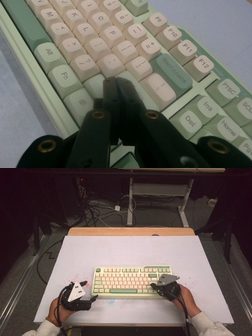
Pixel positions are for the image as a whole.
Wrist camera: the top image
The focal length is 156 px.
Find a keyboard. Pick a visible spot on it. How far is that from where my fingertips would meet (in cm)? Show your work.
Where the fingertips would meet: pixel (115, 95), depth ~ 11.2 cm
Keyboard: pixel (70, 39), depth ~ 12.4 cm
Ahead = object depth - fingertip depth = 12.4 - 11.2 = 1.2 cm
Right of the fingertips ~ -3.5 cm
Down from the fingertips ~ -4.3 cm
Distance = sqrt(ahead**2 + right**2 + down**2) = sqrt(1.2**2 + (-3.5)**2 + (-4.3)**2) = 5.7 cm
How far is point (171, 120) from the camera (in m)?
0.114
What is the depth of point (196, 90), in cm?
12.8
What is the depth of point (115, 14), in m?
0.142
